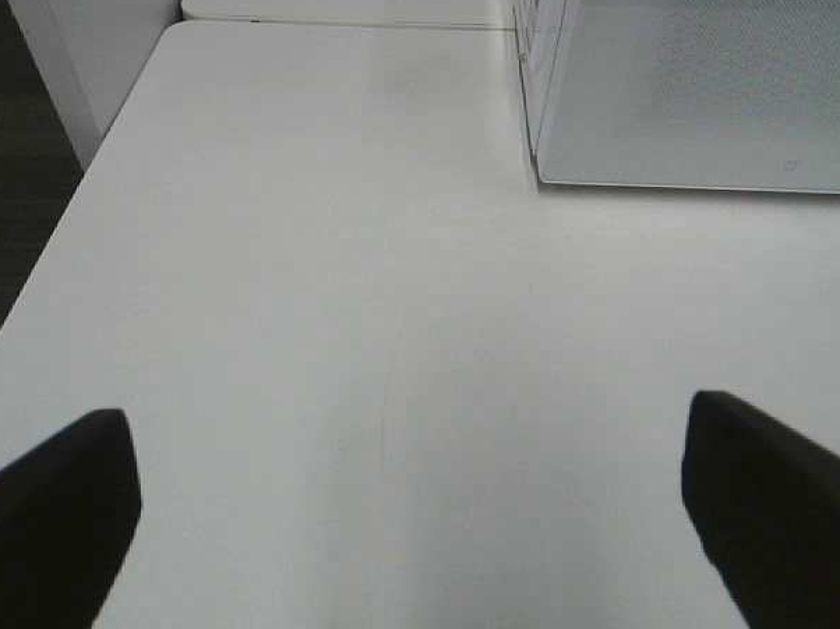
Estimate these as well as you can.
**In the wrist view, how should the gripper be shifted to sit in line with the microwave at [701, 85]? Use a full sentence.**
The lateral and vertical move bringing the gripper in line with the microwave at [701, 85] is 19.8 cm to the right and 2.1 cm up.

**Suppose you drive the end effector forward by 20 cm. Would you still come up short of the microwave at [701, 85]? Write 1 for yes and 0 for no.**
1

